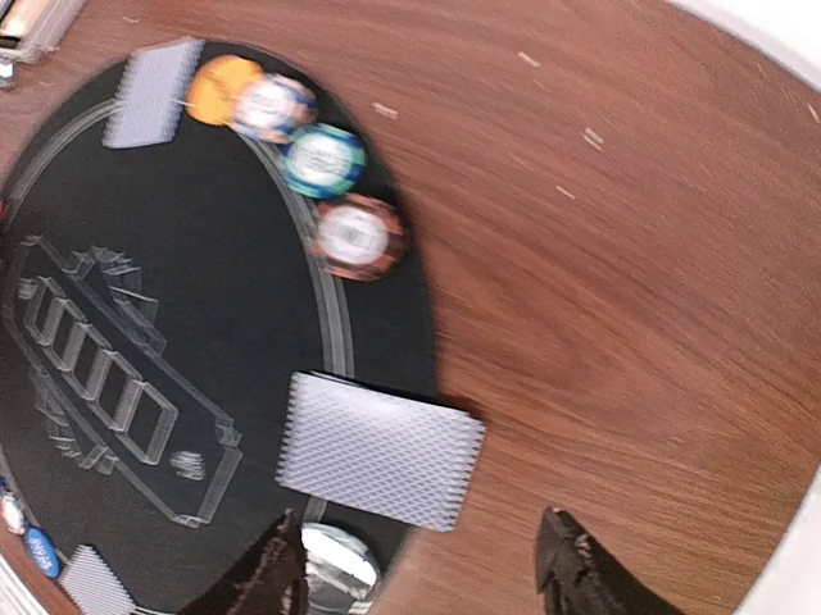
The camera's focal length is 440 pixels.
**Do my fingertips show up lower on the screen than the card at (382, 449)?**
yes

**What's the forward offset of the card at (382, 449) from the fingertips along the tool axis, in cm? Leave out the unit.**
10

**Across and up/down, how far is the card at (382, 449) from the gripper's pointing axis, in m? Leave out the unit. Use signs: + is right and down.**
(-0.02, 0.06)

